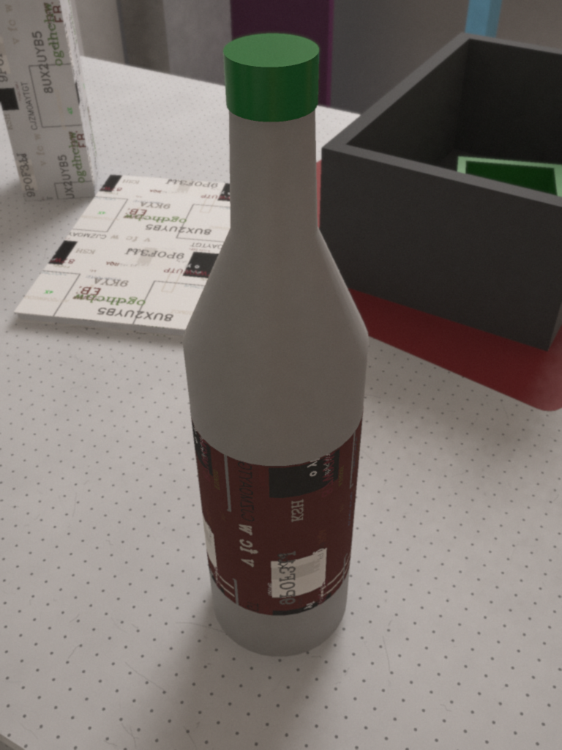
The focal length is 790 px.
### Say whether the book at 134,258 sits closer to the lens than point 102,366 does.
No

### From the camera, how far is the bottle at 276,370? (Unit: centimeters)
28.9

### camera distance: point 485,173 less than point 84,484?
No

### Could you check if point 227,576 is closer to the camera than 18 cm?
No

### camera to point 200,84 distance pls
(Unit: centimeters)
100.8

### Depth reading at point 41,94? (Unit: centimeters)
71.7

